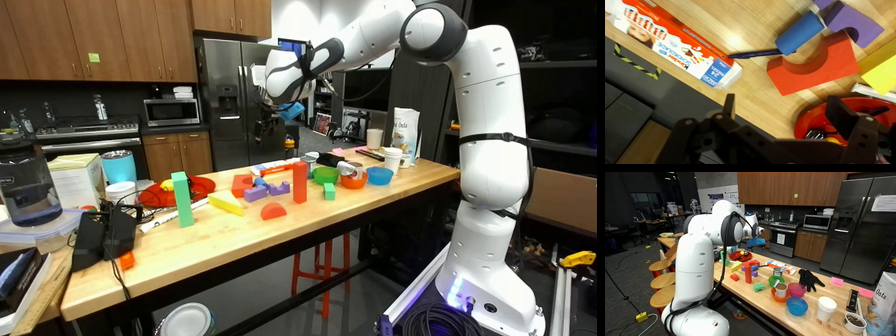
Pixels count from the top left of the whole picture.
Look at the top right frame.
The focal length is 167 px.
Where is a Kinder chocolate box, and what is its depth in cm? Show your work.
Location: (673, 47)
Opposite edges: (661, 55), (682, 22)
Apparent size = √((682 − 661)² + (55 − 22)²) = 39 px
Real size ≈ 8.1 cm
Distance = focal length × real size ÷ apparent size = 167 × 8.1 ÷ 39 = 34.7 cm
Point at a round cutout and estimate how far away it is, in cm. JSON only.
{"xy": [823, 79], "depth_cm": 31.4}
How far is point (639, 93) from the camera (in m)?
1.91
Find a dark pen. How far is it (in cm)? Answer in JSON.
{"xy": [755, 54], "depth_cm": 34.3}
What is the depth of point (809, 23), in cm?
26.1
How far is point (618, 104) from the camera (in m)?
1.73
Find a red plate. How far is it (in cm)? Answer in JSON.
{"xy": [799, 125], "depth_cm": 43.2}
